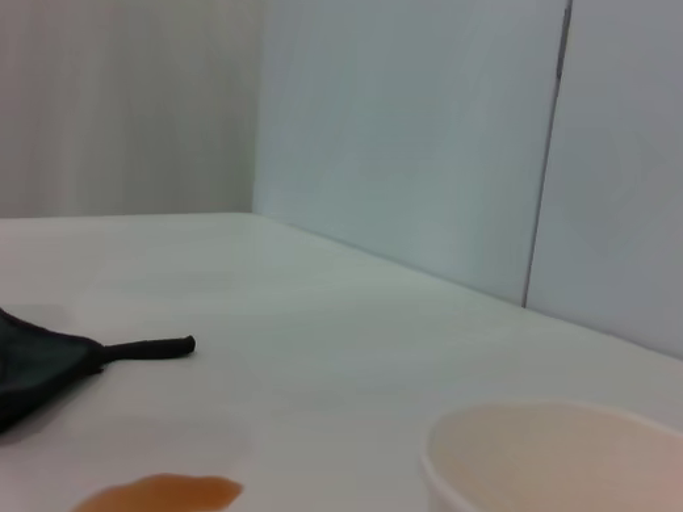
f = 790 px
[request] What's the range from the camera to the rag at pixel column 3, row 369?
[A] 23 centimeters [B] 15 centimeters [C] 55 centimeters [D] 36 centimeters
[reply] D
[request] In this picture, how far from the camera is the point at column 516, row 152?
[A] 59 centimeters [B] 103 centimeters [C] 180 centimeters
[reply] A
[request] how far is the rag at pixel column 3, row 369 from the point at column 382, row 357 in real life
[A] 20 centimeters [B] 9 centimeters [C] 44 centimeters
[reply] A
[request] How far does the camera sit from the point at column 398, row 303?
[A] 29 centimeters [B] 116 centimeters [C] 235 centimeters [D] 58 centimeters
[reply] D
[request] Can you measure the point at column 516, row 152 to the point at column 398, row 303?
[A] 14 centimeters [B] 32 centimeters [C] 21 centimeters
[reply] A
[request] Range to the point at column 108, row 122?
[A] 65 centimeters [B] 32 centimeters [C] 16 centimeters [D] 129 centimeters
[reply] D
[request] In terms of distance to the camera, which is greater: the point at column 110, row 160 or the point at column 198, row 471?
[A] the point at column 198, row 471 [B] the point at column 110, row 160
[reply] B
